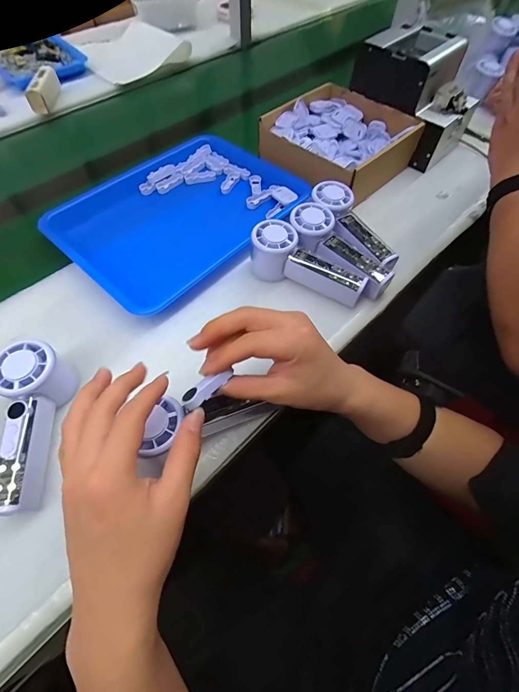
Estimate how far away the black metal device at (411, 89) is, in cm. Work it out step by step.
Edge pixels: (421, 24), (421, 172)
Real size ≈ 26.1 cm
Size in pixels = 172 - 24 = 148 px
Focal length ≈ 330 px
Depth = focal length · real size / size in pixels = 330 · 26.1 / 148 = 58.2 cm
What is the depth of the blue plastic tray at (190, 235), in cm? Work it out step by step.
Edge pixels: (38, 225), (309, 186)
Real size ≈ 42.0 cm
Size in pixels = √((309 - 38)² + (225 - 186)²) = 274 px
Depth = focal length · real size / size in pixels = 330 · 42.0 / 274 = 50.6 cm
